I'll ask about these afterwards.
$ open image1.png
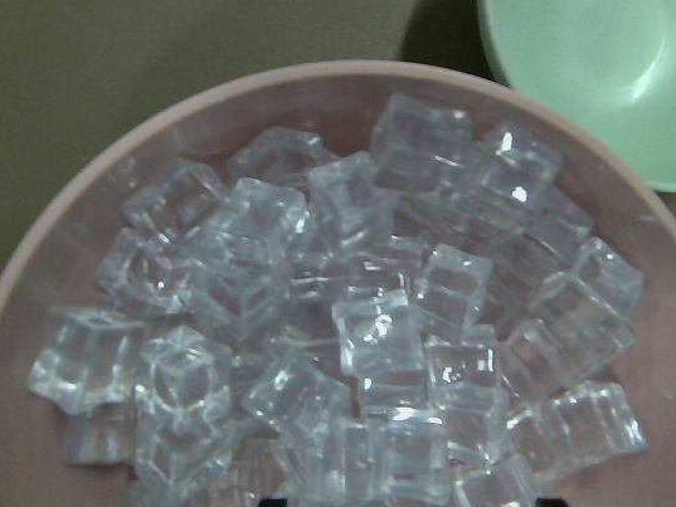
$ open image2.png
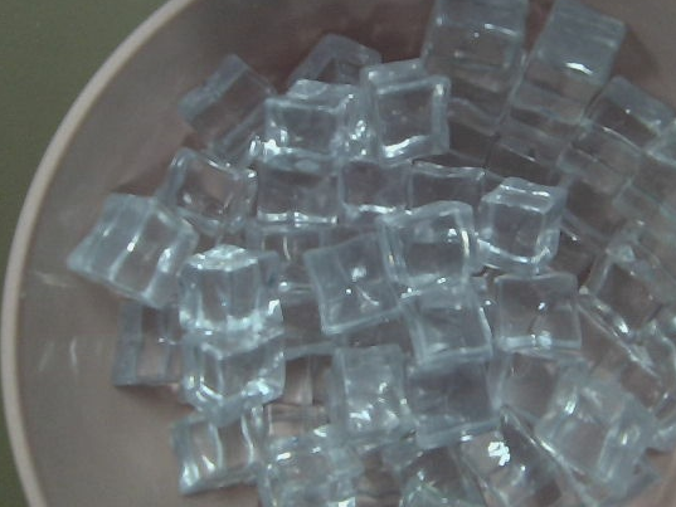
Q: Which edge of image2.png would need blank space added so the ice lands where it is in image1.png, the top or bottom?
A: top
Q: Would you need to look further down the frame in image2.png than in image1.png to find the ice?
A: no
